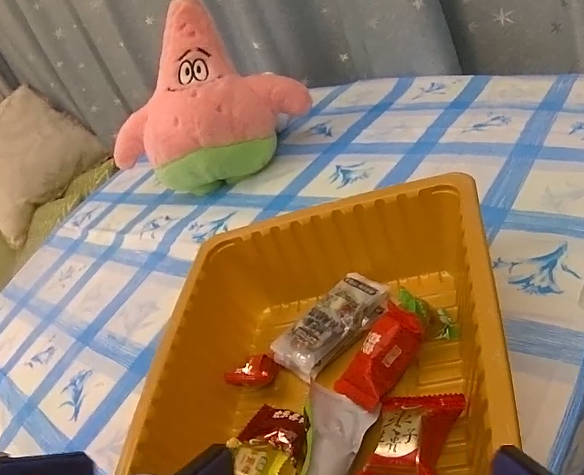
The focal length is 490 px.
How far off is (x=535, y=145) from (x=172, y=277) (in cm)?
39.5

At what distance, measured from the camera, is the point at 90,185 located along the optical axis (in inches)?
50.50

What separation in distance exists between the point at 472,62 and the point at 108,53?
89.8 cm

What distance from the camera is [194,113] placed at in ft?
1.85

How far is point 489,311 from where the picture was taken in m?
0.23

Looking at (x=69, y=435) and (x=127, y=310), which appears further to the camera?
(x=127, y=310)

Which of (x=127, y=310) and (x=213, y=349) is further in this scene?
(x=127, y=310)

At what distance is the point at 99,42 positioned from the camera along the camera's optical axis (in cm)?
116.9

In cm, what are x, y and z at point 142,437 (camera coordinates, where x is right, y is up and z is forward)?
(-9.0, -11.2, 26.8)

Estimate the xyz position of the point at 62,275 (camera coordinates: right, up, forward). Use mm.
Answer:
(-329, -42, 669)

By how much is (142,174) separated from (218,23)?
1.105 feet

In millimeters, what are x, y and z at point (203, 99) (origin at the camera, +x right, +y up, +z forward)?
(-104, 163, 568)

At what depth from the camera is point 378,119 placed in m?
0.64

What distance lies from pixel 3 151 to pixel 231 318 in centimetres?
131.8

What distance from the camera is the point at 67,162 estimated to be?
1.41 m

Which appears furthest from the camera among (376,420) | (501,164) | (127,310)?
(127,310)

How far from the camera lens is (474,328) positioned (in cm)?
23.5

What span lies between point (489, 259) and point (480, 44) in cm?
56.3

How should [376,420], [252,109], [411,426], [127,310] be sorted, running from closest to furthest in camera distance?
1. [411,426]
2. [376,420]
3. [127,310]
4. [252,109]

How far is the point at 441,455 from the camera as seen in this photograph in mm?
244

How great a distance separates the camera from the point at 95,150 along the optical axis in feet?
4.84

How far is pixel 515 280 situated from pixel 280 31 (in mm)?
723
